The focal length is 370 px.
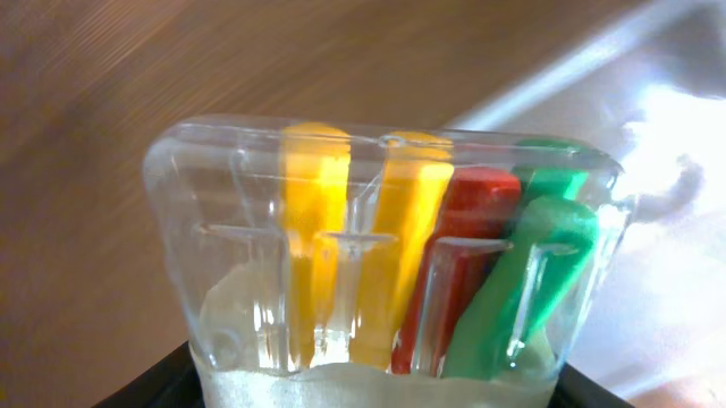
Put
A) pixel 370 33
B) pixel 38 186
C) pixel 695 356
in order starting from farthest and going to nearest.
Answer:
pixel 695 356 → pixel 38 186 → pixel 370 33

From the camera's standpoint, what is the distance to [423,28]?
0.836ft

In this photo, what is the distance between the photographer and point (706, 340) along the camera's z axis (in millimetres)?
316

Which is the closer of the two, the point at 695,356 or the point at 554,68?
the point at 554,68

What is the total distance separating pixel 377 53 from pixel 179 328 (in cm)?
28.1

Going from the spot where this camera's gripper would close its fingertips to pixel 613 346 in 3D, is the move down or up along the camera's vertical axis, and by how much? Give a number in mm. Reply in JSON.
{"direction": "down", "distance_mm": 90}

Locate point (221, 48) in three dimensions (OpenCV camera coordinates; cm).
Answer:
(-10.2, -11.2, 26.0)

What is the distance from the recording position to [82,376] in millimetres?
337

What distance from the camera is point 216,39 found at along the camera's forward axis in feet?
0.849

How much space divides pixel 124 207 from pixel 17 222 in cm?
9.2

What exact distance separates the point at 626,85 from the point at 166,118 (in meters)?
0.338

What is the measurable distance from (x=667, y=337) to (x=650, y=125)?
0.187 metres

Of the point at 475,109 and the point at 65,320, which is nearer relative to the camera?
the point at 475,109

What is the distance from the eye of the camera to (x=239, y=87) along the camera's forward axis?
267mm

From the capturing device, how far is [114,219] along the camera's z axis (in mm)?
296

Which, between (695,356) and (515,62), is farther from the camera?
(695,356)

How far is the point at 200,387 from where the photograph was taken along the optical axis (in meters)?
0.070

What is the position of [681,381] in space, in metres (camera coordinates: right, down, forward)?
(0.284, 0.158, 0.328)

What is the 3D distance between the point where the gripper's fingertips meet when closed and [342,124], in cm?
20.1

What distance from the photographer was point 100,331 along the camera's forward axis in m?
0.324

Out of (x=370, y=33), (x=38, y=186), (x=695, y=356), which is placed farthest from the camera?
(x=695, y=356)

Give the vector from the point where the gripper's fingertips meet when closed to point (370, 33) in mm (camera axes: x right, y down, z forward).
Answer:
(5, -154, 161)

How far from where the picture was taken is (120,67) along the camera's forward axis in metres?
0.265

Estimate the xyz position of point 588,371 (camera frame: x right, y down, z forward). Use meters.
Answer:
(0.201, 0.149, 0.327)

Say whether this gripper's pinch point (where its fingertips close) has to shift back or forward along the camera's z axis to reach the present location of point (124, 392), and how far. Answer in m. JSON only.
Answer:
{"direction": "back", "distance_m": 0.037}

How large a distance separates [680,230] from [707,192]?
34 millimetres

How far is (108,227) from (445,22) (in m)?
0.305
